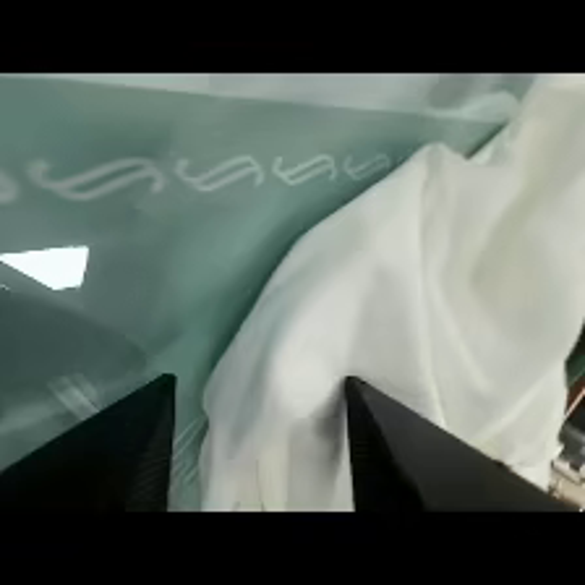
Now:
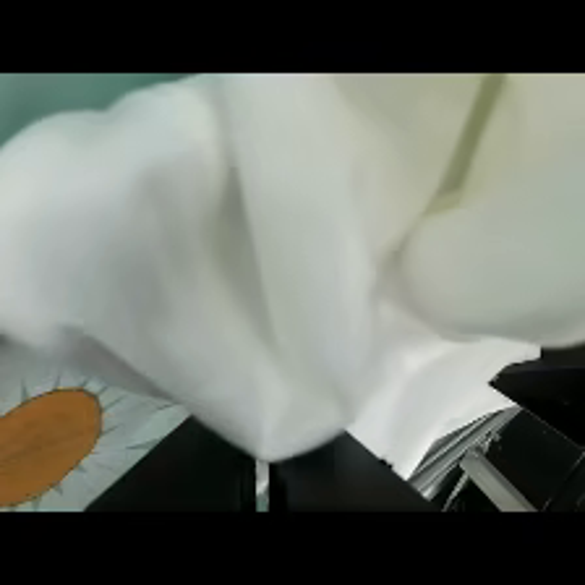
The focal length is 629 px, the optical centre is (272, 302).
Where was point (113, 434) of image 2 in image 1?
out of view
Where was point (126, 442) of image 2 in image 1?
out of view
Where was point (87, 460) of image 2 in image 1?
out of view
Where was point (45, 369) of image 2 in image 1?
out of view
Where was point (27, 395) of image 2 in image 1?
out of view
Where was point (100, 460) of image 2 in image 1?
out of view
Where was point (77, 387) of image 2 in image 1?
out of view
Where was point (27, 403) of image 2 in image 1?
out of view
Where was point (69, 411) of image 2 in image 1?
out of view
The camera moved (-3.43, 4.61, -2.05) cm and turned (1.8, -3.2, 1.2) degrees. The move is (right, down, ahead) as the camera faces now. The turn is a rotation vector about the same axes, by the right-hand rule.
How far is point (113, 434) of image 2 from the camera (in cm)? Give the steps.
Match in image 1: out of view, so can't triangulate
Estimated depth: about 18.7 cm
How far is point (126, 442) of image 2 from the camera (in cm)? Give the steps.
Match in image 1: out of view, so can't triangulate
Estimated depth: about 19.4 cm
